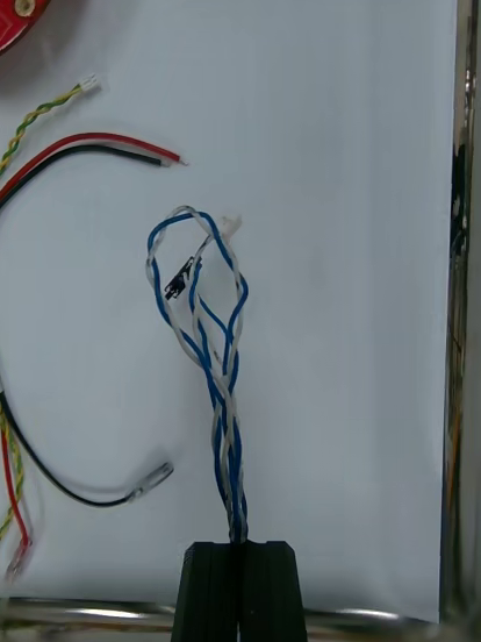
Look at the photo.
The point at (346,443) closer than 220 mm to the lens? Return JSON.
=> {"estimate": true}
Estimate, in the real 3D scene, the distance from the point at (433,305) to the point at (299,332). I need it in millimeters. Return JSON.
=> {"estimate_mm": 44}
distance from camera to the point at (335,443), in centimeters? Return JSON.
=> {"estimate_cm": 16.3}
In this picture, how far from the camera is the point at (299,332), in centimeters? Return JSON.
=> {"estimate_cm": 15.5}
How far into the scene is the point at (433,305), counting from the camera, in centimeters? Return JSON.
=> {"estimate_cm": 14.8}
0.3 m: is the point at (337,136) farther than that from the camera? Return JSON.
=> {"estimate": false}
